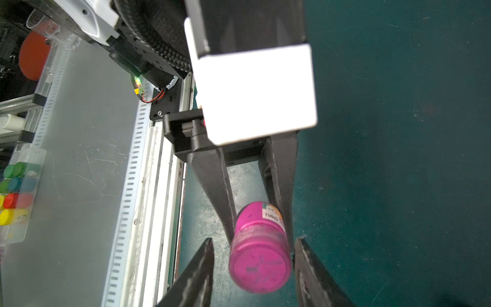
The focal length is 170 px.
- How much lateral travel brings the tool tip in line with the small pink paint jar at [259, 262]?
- Right: 0.4 cm
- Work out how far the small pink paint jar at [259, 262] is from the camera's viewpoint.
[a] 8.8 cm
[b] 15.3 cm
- a
